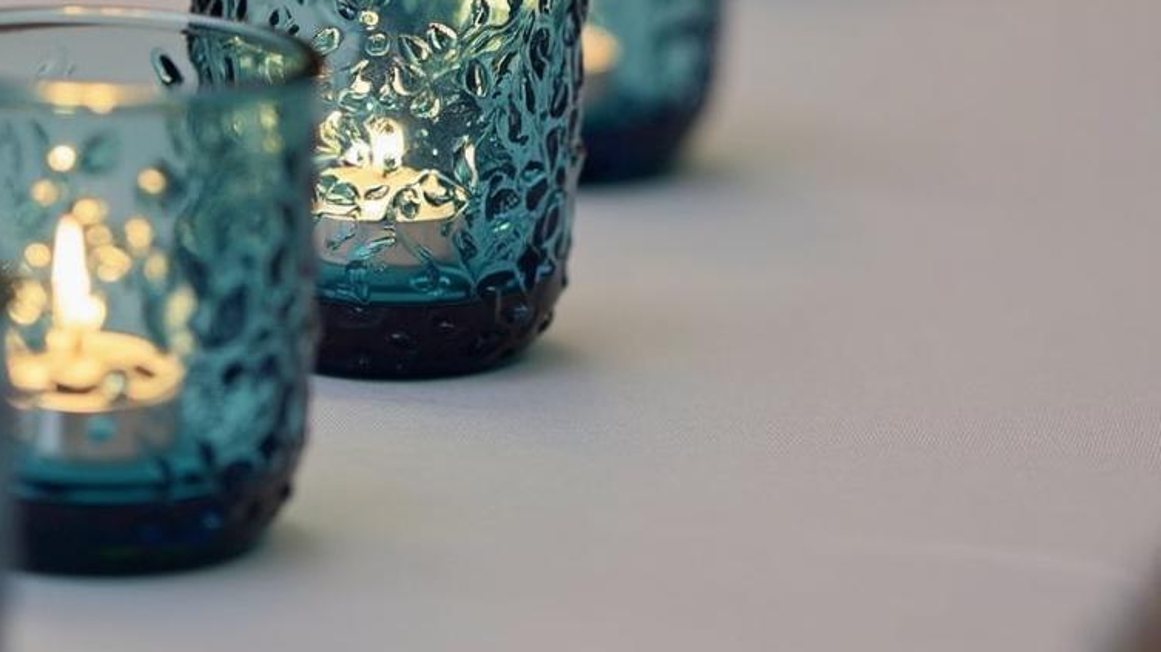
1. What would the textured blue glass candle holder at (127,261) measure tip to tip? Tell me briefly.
A ruler laid along the textured blue glass candle holder at (127,261) would read about 10.2cm.
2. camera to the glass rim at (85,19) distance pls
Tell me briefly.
The z-distance from the camera to the glass rim at (85,19) is 101.3cm.
